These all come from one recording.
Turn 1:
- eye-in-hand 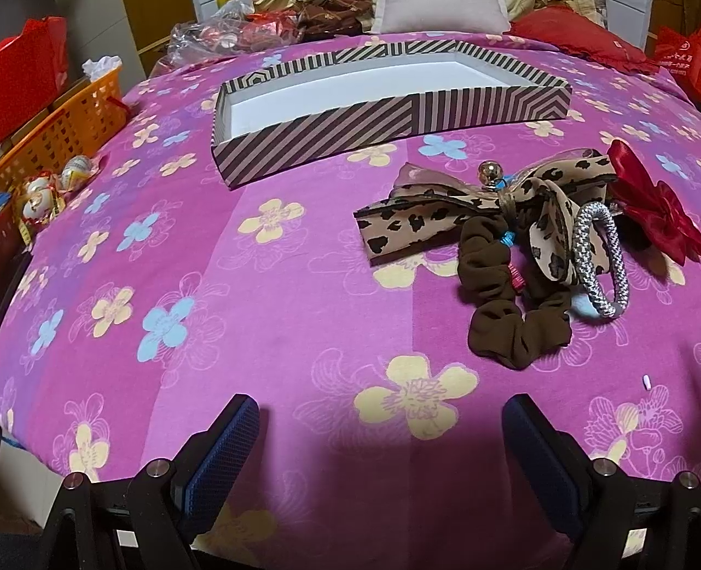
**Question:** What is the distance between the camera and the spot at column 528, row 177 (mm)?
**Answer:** Roughly 140 millimetres from the viewpoint.

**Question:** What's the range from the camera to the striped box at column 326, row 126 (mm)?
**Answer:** Roughly 219 millimetres from the viewpoint.

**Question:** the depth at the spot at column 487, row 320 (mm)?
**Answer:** Depth: 125 millimetres.

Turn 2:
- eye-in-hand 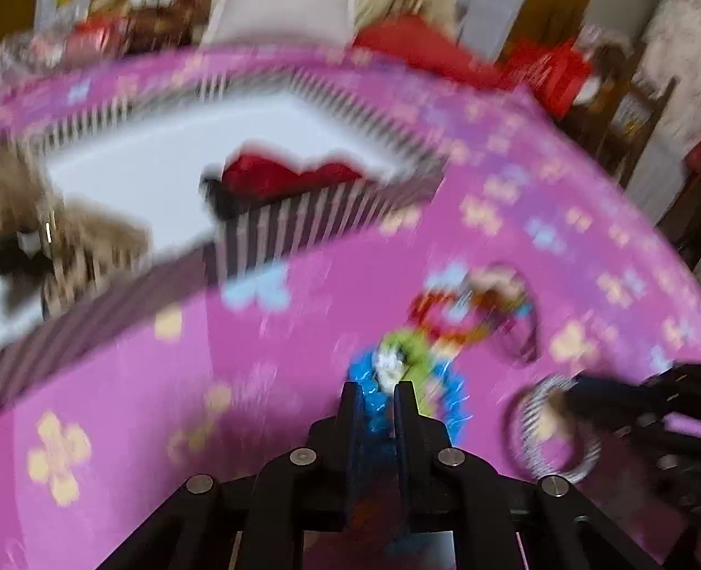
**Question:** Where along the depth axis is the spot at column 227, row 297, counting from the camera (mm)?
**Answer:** Approximately 163 millimetres.

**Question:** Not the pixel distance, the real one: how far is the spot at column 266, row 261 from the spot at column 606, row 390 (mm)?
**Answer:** Around 190 millimetres.

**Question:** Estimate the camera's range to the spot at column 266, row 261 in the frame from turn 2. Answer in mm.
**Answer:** Looks like 176 millimetres.

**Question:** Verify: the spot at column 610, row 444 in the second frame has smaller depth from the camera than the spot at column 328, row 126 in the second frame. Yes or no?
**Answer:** yes

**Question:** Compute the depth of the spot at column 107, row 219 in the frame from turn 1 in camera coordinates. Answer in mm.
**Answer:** Roughly 255 millimetres.

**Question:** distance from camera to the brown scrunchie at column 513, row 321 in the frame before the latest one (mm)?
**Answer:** Close to 118 millimetres.

